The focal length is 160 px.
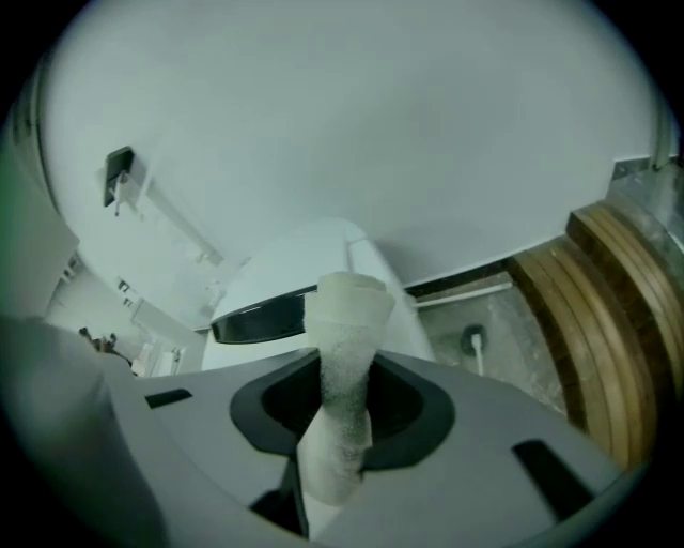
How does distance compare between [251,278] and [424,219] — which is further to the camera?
[424,219]

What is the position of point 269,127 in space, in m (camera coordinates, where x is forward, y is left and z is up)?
(0.250, 0.151, 0.293)

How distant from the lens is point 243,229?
0.444 m

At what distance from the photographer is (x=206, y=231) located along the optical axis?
17.70 inches

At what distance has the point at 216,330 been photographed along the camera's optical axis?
9.49 inches

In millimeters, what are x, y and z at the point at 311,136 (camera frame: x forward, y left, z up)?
(268, 65, 271)

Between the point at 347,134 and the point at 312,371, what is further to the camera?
the point at 347,134

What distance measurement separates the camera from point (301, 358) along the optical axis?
81 millimetres

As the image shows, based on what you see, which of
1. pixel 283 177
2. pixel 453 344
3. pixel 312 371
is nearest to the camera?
pixel 312 371

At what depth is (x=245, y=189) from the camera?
1.155 ft

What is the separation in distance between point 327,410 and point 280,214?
432 millimetres

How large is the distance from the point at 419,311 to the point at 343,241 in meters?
0.516

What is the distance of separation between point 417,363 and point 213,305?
0.919 metres

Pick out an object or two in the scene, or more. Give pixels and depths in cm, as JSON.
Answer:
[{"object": "cloth", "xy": [344, 321], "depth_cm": 8.2}]

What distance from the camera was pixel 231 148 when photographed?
0.273m

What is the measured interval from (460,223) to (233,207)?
0.638m

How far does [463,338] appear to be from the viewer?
1.463 ft

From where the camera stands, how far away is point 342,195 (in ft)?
1.194
